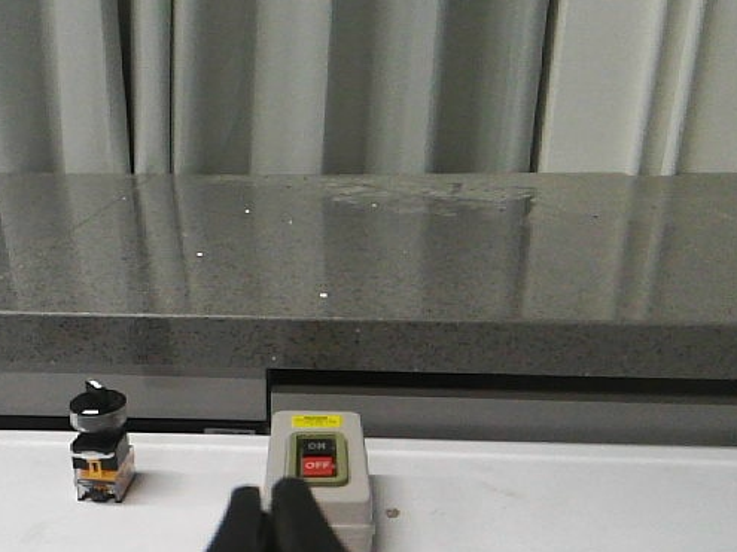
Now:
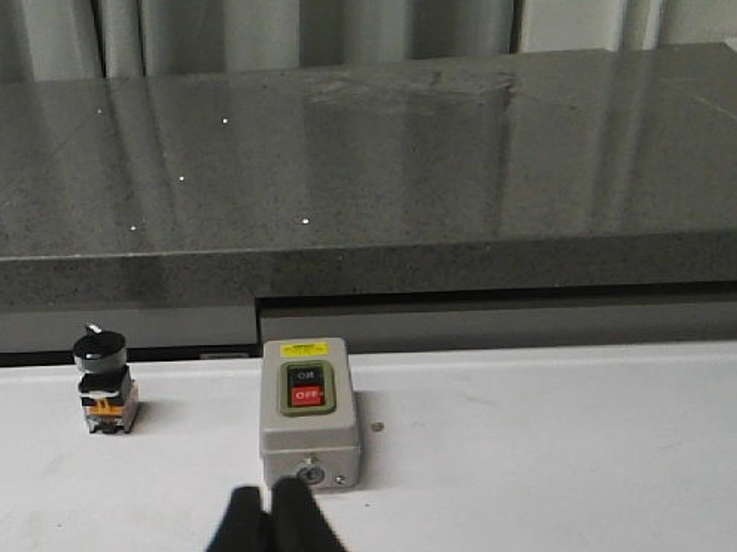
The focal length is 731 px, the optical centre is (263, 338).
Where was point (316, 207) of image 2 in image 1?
[335, 284]
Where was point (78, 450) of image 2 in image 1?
[63, 517]
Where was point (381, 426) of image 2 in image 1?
[397, 512]
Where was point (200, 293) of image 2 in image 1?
[209, 361]
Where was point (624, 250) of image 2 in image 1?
[659, 340]
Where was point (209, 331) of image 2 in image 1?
[215, 403]
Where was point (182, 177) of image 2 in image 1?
[200, 253]
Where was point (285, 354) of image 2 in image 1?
[295, 424]
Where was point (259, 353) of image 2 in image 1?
[268, 428]
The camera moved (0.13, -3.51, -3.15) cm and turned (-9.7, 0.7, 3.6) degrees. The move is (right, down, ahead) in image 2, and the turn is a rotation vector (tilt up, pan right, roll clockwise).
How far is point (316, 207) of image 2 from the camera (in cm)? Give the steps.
Match in image 1: (335, 284)
Lens distortion: small
Without the rotation = (335, 284) rotated by (9.7, -0.7, -3.6) degrees = (320, 153)
Parallax in y = 153 - 207 = -54 px
Pixels from centre = 153 - 338 = -185 px
Depth = (focal length * move down - pixels from centre * move ahead) / parallax = (731 * (-3.51) - (-185) * (-3.15)) / (-54) = (-2565.81 - 582.75) / (-54) = -3148.56 / (-54) = 58.3 cm
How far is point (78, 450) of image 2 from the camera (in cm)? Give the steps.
Match in image 1: (63, 517)
Lens distortion: small
Without the rotation = (63, 517) rotated by (9.7, -0.7, -3.6) degrees = (67, 402)
Parallax in y = 402 - 450 = -48 px
Pixels from centre = 402 - 338 = 64 px
Depth = (focal length * move down - pixels from centre * move ahead) / parallax = (731 * (-3.51) - 64 * (-3.15)) / (-48) = (-2565.81 - (-201.6)) / (-48) = -2364.21 / (-48) = 49.3 cm
